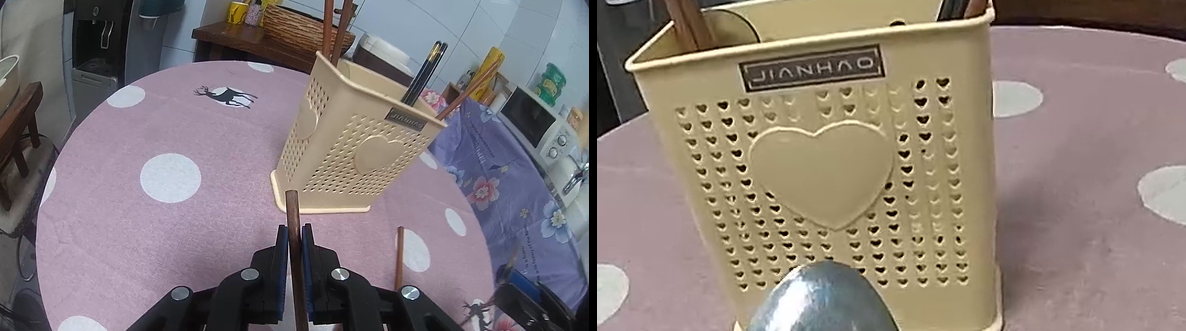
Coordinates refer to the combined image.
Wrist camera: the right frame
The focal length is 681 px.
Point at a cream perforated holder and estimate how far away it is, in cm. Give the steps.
Location: (827, 174)
Edge pixels: (675, 170), (994, 159)
Apparent span = sqrt((994 - 675)^2 + (170 - 159)^2) = 319 px
Real span ≈ 13.0 cm
Distance from the camera = focal length * real span / apparent span = 681 * 13.0 / 319 = 27.8 cm
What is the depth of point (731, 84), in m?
0.248
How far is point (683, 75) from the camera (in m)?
0.250
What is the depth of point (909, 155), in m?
0.257
